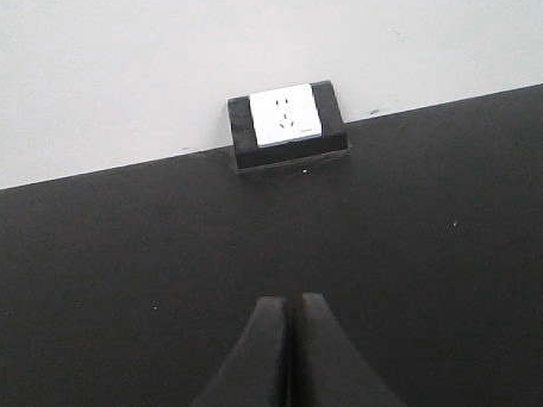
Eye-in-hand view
[INFO] nearer to lens (the spot at 467,56 / the spot at 19,286): the spot at 19,286
[INFO] depth to the socket at 286,123: 75 centimeters
[INFO] the spot at 312,186 or the spot at 401,85 in front: the spot at 312,186
[INFO] the spot at 141,213 z-depth: 69 centimeters
[INFO] distance from the socket at 286,123 to the spot at 385,124: 15 centimeters
